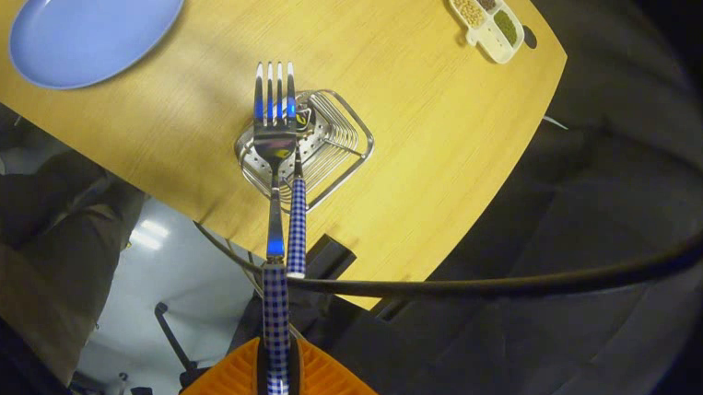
What's the length of the vector from the spot at pixel (510, 324) to the table seen at (346, 19)? Approximately 74.1cm
checking depth order, the table seen at (346, 19) or the spot at pixel (508, 96) nearer the camera? The table seen at (346, 19)
how much behind the spot at pixel (431, 96) is the spot at pixel (453, 202) Approximately 6.9cm
depth of the spot at pixel (510, 324) Approximately 58.7cm
